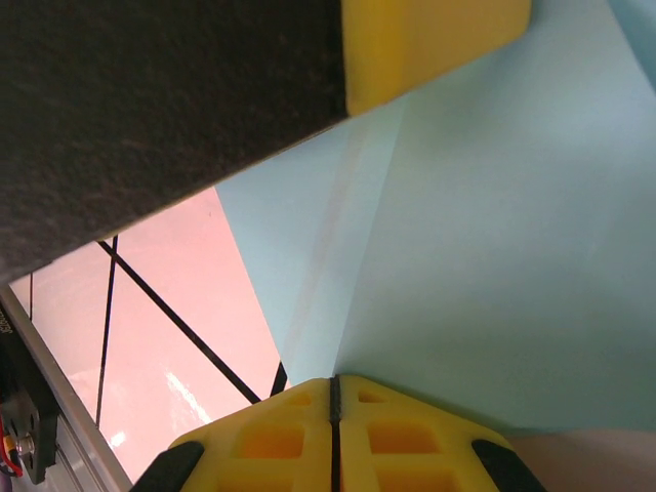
range to point (474, 437) (cm): 6.4
front-most of point (58, 341), point (130, 206): point (130, 206)
camera depth of point (238, 43) (cm): 3.0
